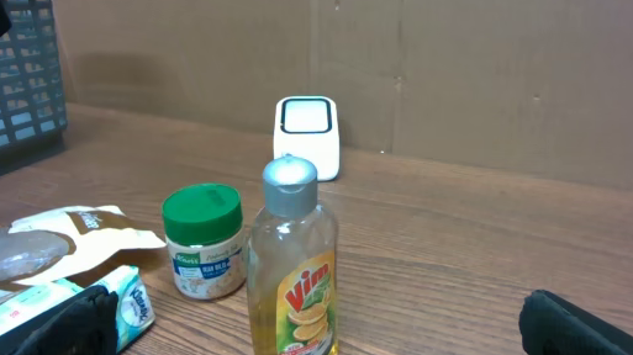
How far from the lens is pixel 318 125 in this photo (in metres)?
0.565

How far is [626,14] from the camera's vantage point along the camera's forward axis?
0.444 meters

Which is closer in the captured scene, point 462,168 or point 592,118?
point 592,118

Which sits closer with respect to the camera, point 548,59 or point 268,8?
point 548,59

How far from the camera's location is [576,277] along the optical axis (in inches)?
14.79

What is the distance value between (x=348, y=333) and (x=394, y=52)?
414mm

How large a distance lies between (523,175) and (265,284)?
473mm

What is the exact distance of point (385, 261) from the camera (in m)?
0.404

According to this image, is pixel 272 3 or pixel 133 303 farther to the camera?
pixel 272 3

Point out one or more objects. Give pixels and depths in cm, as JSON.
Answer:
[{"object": "brown cardboard wall", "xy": [496, 53], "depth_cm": 52.3}, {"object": "yellow Vim bottle", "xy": [295, 275], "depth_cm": 23.4}]

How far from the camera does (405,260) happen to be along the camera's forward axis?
0.406m

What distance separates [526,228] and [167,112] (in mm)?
704

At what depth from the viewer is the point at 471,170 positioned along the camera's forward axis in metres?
0.589

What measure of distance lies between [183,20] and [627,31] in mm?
684

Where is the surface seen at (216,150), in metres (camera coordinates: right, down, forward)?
(-0.165, -0.045, 0.670)

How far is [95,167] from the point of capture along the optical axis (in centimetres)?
61.8

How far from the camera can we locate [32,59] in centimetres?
57.3

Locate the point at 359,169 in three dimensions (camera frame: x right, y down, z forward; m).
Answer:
(0.065, -0.012, 0.600)
